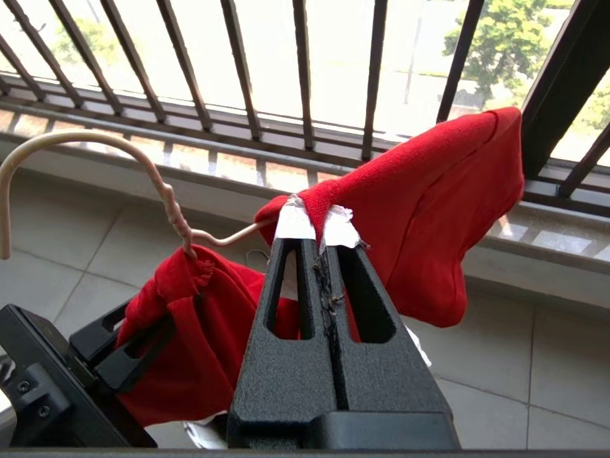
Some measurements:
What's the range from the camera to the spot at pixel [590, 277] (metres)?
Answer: 0.879 metres
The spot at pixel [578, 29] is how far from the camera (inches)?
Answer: 23.1 inches
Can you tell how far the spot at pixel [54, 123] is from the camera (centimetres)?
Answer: 112.1 centimetres
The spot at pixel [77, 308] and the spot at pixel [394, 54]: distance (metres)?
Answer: 1.033 metres
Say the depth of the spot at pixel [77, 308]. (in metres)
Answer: 1.124 metres
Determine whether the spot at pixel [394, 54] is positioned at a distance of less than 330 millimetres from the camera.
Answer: No
